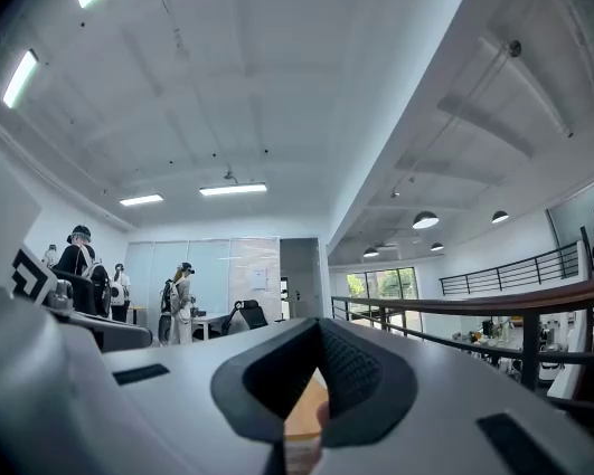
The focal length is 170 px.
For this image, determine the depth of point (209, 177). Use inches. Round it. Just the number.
139
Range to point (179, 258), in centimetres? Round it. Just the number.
355
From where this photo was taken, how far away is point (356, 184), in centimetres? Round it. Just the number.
178
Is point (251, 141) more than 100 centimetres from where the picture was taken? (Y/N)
Y
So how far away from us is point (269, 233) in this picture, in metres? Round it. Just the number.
3.75
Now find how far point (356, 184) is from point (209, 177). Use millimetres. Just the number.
3269
